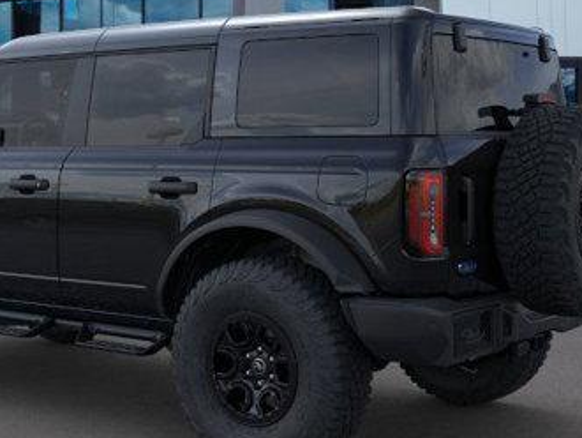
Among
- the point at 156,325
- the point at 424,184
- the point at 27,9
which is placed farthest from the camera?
the point at 27,9

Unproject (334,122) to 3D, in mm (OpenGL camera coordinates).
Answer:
(182, 407, -4279)

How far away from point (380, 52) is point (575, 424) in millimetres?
2148

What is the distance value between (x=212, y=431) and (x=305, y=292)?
731mm

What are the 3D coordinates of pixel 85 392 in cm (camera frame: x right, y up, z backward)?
(-113, -95, -554)

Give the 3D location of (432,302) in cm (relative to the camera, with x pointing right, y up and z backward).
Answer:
(55, -32, -402)

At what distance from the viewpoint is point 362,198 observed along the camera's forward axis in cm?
403

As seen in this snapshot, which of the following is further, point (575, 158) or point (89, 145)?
point (89, 145)

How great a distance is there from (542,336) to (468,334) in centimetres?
111

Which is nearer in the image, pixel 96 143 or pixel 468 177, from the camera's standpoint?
pixel 468 177

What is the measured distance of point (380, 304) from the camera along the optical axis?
4003 millimetres

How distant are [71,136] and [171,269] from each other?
1.00 meters

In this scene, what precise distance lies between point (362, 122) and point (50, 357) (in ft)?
10.1

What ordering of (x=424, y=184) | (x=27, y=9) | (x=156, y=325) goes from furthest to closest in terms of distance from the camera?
(x=27, y=9)
(x=156, y=325)
(x=424, y=184)

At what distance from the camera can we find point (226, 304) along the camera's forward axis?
13.9 ft

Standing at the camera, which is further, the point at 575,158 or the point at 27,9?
the point at 27,9

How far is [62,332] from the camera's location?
203 inches

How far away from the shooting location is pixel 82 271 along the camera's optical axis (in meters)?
4.85

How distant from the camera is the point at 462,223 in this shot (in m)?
4.12

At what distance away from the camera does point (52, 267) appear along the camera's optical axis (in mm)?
4960

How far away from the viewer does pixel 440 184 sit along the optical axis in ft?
13.0

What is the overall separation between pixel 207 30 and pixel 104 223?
1035mm

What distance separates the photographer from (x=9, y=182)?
16.6 feet
